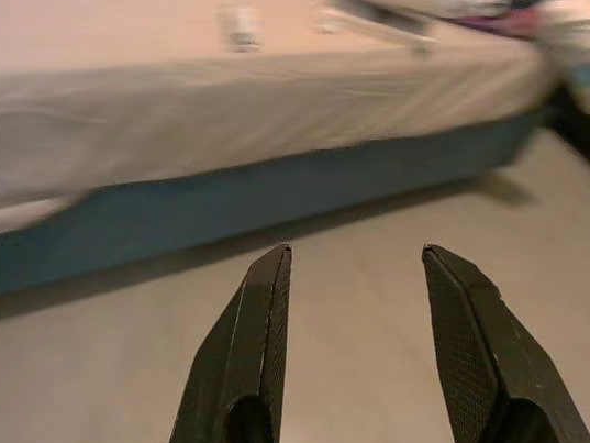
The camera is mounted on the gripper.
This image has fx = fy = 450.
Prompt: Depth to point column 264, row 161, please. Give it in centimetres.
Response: Maybe 81.4 centimetres.

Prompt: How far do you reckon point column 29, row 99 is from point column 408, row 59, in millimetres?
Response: Just about 577 millimetres.

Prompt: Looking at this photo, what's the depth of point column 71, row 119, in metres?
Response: Approximately 0.591 metres.

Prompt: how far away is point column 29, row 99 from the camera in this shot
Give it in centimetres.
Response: 55.6 centimetres, roughly.

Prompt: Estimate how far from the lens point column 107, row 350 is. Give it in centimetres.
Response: The depth is 85.0 centimetres.

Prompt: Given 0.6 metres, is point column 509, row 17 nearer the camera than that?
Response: No

